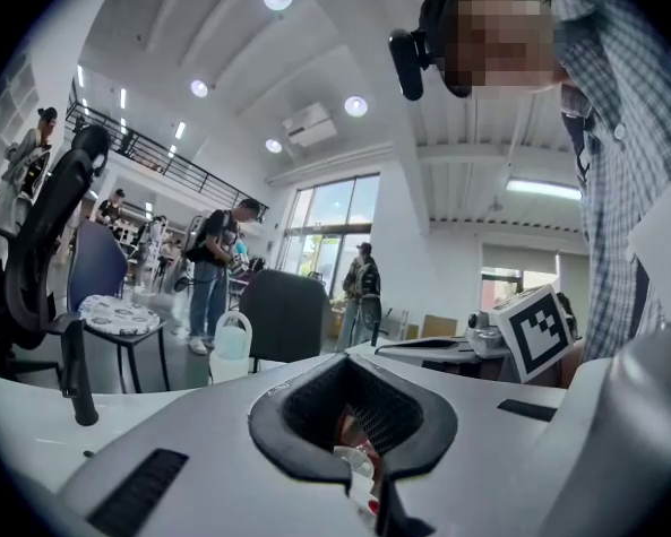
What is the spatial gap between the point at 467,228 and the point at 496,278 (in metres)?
1.134

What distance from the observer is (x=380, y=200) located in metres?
3.905

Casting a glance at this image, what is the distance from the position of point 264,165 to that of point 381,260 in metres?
5.279

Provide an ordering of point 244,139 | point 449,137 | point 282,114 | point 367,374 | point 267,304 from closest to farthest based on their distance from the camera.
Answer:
point 367,374, point 267,304, point 449,137, point 282,114, point 244,139

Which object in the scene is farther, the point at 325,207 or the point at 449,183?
the point at 325,207

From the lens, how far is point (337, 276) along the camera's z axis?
4.142m

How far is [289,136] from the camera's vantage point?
12.724 ft

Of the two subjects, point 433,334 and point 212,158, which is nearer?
point 433,334

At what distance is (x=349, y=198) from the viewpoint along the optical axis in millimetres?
4565

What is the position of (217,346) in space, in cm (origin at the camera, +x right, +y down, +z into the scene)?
(-23.6, 15.5, 28.9)

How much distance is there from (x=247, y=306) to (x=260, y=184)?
6.164m

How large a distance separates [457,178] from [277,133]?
16.366 feet

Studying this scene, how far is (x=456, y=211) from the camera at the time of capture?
8.752ft

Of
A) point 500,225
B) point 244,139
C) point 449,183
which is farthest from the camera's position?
point 244,139

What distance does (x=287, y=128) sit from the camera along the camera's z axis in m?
3.860

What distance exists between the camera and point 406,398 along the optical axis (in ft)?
0.190

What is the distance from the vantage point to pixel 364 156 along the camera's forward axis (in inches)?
162.67

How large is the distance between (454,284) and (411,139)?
2.621 m

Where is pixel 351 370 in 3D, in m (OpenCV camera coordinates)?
(0.009, 0.063, 0.096)

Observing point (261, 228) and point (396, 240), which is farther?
point (261, 228)

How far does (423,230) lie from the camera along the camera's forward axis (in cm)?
317.7

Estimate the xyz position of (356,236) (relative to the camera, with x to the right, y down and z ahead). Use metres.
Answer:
(0.525, -0.780, 4.137)

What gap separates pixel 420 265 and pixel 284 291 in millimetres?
3156
